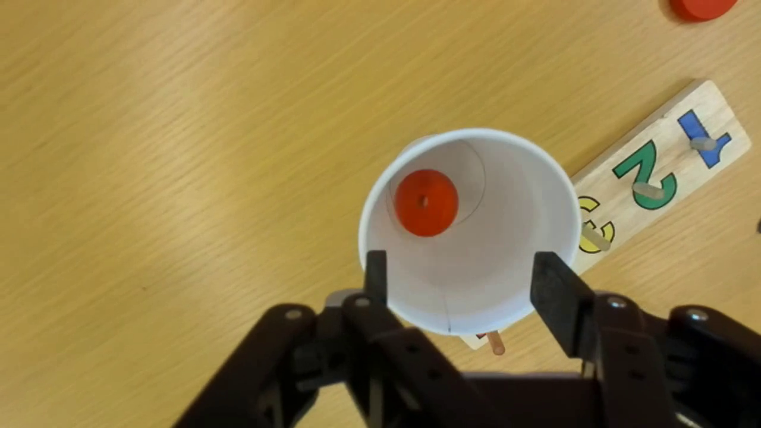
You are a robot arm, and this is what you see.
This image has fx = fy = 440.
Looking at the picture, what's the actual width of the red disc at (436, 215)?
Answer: 3.7cm
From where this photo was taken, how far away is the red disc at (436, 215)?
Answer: 24.9cm
